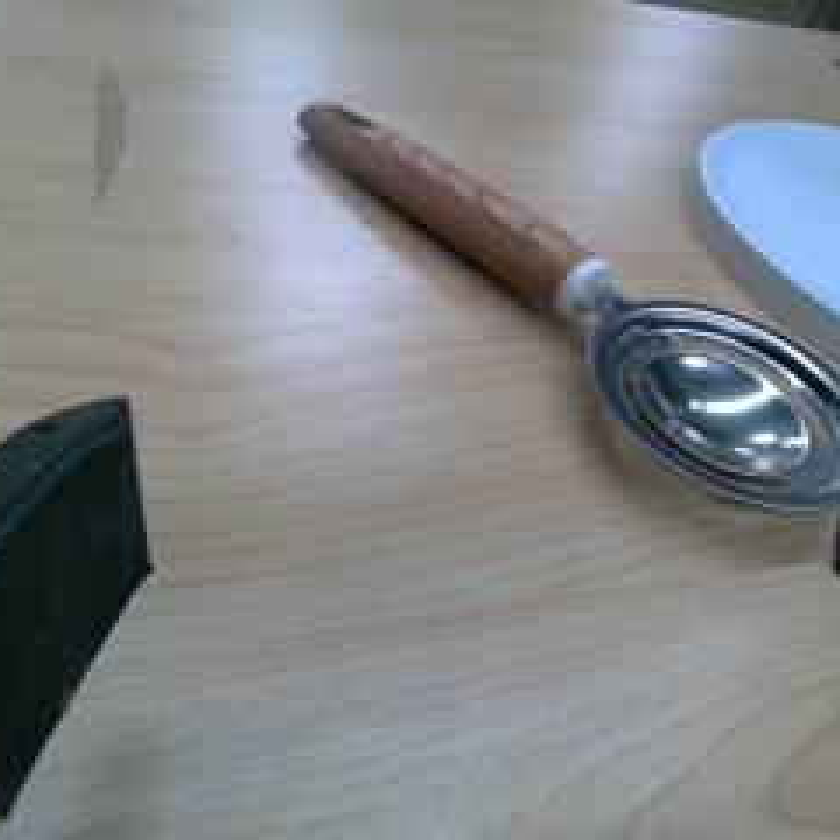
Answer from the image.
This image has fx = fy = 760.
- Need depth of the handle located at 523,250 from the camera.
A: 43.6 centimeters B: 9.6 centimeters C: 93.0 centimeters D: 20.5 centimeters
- D: 20.5 centimeters
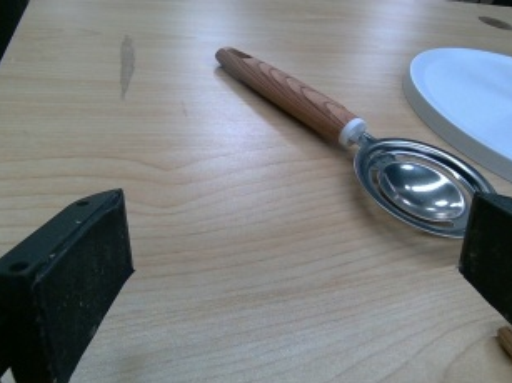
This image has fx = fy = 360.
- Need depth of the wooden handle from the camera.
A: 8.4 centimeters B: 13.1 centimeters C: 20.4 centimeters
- C: 20.4 centimeters
